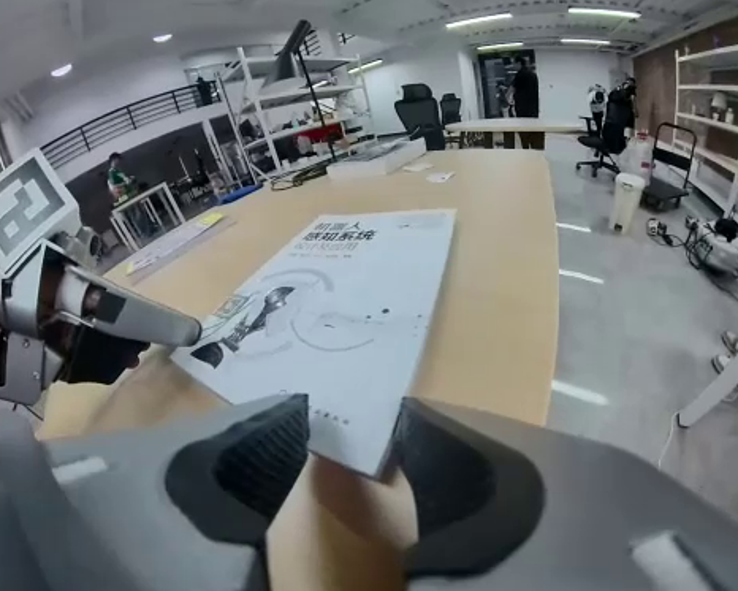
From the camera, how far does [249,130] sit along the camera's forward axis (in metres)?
5.280

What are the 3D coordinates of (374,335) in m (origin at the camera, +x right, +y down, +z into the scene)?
(0.004, 0.025, 0.154)

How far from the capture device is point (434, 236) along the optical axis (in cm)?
23.5

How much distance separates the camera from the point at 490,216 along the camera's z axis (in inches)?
10.40

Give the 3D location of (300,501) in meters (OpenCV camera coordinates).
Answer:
(-0.030, 0.096, 0.090)

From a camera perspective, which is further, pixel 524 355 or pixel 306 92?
pixel 306 92

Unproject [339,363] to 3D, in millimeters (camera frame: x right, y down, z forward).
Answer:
(-17, 41, 141)

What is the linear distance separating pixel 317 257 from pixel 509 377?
20.5cm

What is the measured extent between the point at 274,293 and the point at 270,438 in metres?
0.158

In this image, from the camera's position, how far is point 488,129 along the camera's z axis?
123.2 cm

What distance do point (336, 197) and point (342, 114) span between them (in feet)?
10.657

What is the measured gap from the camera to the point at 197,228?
1.491ft

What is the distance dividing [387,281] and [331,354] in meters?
0.079

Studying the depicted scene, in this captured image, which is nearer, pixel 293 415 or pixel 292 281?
pixel 293 415

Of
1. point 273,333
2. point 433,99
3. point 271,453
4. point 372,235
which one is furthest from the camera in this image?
point 433,99

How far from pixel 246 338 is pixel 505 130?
65.53 inches

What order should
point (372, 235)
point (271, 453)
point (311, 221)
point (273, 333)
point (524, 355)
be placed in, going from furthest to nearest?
point (311, 221) > point (372, 235) > point (273, 333) > point (524, 355) > point (271, 453)

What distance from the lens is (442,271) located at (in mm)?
192

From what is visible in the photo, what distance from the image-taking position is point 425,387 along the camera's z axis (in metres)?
0.126

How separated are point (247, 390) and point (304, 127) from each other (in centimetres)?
299.6

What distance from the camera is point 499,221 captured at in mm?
251

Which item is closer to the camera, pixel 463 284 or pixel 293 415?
pixel 293 415

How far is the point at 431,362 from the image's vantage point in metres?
0.138
